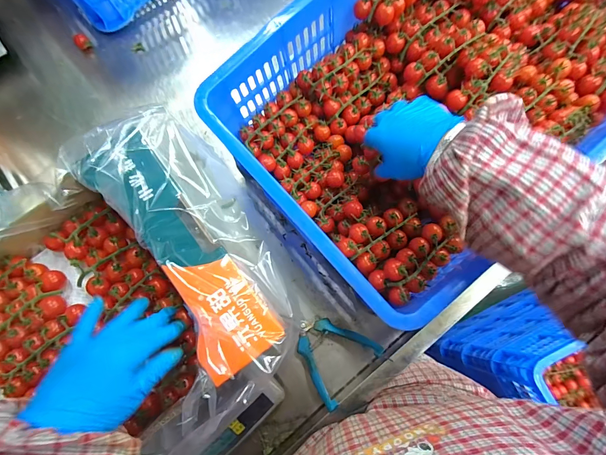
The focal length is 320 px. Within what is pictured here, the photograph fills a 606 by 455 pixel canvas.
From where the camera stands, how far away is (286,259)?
52.5 cm

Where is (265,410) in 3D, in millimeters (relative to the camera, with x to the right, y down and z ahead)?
(-52, 255, 428)

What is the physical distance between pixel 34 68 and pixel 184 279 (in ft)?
2.11

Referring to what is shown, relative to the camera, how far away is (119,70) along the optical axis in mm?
630

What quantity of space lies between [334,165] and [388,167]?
0.471 feet

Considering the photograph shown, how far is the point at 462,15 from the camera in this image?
482mm

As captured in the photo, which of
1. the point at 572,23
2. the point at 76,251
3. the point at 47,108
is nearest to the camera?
the point at 76,251

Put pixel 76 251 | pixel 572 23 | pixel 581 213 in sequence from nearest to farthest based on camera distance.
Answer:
1. pixel 581 213
2. pixel 76 251
3. pixel 572 23

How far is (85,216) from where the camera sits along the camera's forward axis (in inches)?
15.57

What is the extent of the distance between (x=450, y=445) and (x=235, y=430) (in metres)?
0.33

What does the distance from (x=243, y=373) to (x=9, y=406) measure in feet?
0.57

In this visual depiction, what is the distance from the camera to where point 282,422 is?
459mm

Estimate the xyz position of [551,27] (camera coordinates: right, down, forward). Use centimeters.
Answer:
(34.8, -27.7, 46.2)

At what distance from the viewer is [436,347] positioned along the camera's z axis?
1.05m

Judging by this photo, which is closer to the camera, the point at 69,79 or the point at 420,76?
the point at 420,76

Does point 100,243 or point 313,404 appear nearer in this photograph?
point 100,243

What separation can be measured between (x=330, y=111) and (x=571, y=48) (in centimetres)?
32.0

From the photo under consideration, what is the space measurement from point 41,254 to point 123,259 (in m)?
0.12

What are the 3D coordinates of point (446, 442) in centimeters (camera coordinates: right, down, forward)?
(8.3, 12.5, 17.8)

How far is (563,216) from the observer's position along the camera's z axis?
0.801 feet

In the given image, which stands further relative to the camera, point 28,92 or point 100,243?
point 28,92

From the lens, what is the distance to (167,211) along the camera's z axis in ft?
1.05

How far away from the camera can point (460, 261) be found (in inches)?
15.62
